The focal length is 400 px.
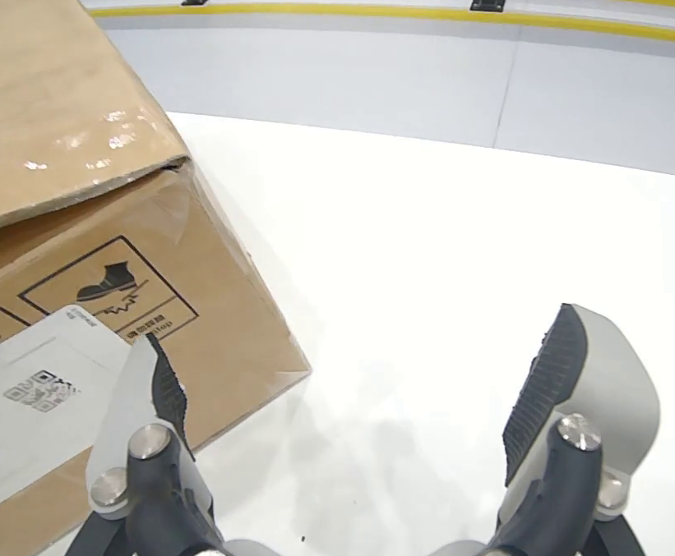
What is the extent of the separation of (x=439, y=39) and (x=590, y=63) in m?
0.569

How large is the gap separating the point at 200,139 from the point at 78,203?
11.98 inches

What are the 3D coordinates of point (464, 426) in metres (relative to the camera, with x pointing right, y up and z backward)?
(0.072, -0.087, -0.218)

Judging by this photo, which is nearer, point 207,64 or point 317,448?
point 317,448

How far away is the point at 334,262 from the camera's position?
0.292 metres

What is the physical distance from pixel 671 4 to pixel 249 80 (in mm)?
1724

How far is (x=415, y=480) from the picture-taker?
0.209 m

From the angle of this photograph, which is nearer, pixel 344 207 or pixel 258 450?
pixel 258 450

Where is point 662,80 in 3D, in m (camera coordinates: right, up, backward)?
(1.099, 0.670, -1.237)

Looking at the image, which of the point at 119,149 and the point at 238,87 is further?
the point at 238,87

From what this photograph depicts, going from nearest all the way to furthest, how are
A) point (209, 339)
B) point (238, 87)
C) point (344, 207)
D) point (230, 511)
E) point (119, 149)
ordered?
point (119, 149) < point (209, 339) < point (230, 511) < point (344, 207) < point (238, 87)

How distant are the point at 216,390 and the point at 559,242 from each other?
237mm

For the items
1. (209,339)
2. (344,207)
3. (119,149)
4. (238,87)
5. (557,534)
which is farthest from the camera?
(238,87)

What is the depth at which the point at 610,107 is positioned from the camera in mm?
1204

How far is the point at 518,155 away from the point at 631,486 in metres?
0.244

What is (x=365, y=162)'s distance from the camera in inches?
13.41

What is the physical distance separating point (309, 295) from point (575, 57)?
1.614m

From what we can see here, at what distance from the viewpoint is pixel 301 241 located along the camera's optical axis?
30.7cm

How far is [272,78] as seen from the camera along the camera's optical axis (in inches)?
62.48

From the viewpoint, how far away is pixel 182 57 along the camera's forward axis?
1.792 m

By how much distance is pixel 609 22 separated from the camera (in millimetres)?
1437

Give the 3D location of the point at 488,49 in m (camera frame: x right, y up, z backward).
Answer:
(0.567, 0.850, -1.469)

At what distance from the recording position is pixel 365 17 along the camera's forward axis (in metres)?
1.735
